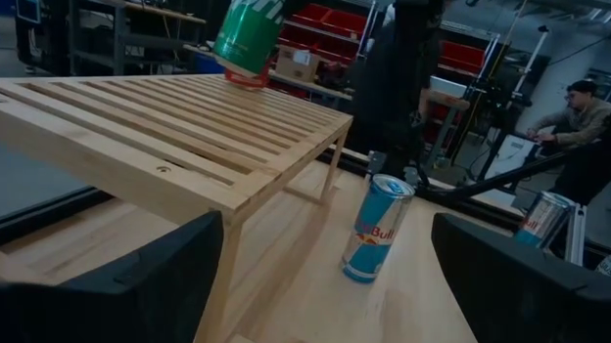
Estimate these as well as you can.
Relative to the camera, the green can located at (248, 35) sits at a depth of 0.38 metres.
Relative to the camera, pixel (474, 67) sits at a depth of 3.63 metres.
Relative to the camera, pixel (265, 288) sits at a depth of 0.36 metres.
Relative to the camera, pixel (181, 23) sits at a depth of 3.61 metres.
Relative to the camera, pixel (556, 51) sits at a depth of 4.08 metres.
